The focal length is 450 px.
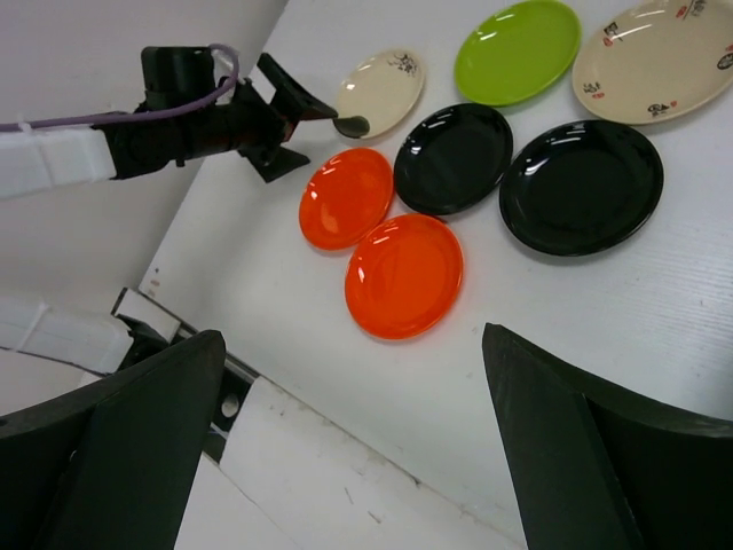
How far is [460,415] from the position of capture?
0.446 m

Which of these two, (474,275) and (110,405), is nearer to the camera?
(110,405)

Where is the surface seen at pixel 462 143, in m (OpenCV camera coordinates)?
(0.112, -0.162, 0.543)

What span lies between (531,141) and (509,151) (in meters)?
0.026

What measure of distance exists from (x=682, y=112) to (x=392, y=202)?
31.2 cm

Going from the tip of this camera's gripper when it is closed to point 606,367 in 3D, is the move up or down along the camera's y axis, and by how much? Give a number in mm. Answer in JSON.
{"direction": "down", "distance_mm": 59}

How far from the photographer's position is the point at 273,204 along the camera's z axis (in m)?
0.697

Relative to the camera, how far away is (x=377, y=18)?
28.19 inches

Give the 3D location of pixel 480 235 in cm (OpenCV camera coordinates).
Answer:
(12.3, -4.7, 50.0)

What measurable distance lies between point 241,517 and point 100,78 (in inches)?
27.47

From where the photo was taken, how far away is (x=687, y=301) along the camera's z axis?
0.379 meters

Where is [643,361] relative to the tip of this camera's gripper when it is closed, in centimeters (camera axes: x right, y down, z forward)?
(23.9, 5.2, 23.2)

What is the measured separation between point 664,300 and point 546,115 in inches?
9.47

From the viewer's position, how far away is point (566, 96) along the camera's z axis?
1.639 ft

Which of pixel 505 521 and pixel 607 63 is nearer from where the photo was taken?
pixel 505 521

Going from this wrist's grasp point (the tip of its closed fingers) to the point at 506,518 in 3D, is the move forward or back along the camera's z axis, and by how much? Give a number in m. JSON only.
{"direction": "forward", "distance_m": 0.247}

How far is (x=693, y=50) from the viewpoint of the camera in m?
0.440

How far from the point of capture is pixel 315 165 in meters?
0.676

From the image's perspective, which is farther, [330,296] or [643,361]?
[330,296]

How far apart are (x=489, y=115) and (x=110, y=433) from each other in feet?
1.726

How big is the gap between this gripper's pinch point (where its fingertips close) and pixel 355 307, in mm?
389

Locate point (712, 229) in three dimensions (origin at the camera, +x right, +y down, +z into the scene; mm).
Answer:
(297, -42, 386)

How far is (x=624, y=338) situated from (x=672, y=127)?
0.695ft

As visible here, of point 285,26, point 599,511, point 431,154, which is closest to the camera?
point 599,511

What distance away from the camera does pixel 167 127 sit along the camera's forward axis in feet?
1.561

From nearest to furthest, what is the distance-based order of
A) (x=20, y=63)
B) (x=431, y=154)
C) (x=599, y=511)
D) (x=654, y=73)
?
(x=599, y=511) → (x=654, y=73) → (x=431, y=154) → (x=20, y=63)

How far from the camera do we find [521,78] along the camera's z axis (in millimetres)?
529
